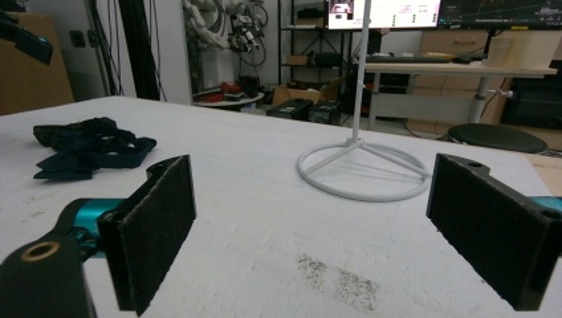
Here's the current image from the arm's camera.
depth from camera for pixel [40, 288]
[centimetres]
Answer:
approx. 4.6 centimetres
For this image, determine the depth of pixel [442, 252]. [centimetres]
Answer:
approx. 19.3 centimetres
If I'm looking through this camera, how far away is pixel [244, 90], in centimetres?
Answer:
approx. 324.8 centimetres
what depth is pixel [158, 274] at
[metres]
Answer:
approx. 0.074 metres
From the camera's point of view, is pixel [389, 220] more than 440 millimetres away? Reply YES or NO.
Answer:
NO
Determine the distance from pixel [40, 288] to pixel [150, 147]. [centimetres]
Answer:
approx. 31.7 centimetres
